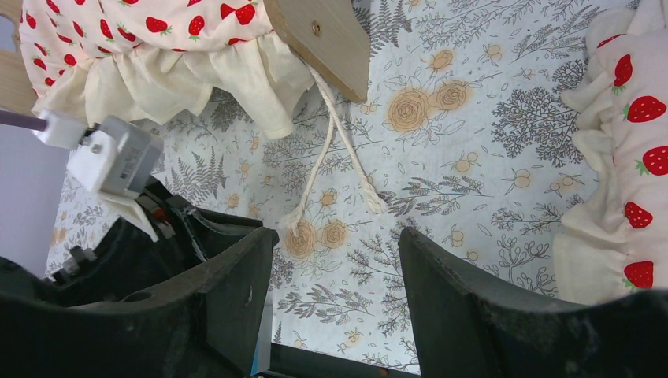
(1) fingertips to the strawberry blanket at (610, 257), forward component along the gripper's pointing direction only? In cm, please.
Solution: 2.0 centimeters
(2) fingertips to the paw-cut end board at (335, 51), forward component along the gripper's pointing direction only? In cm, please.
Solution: 20.6 centimeters
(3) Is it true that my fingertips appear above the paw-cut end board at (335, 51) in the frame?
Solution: no
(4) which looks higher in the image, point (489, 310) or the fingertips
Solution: the fingertips
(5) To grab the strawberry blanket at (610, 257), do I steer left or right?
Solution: right
